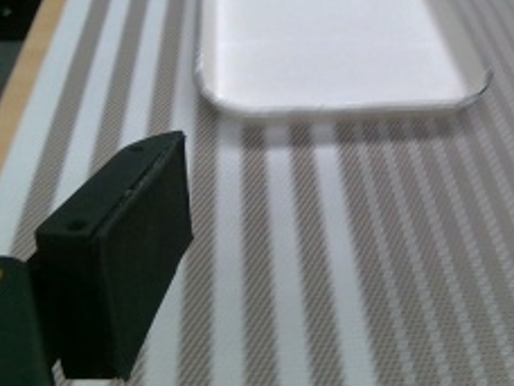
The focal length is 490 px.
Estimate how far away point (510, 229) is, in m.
0.21
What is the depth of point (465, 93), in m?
0.26
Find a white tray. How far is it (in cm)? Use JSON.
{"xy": [334, 32], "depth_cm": 29.3}
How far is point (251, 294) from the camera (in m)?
0.19
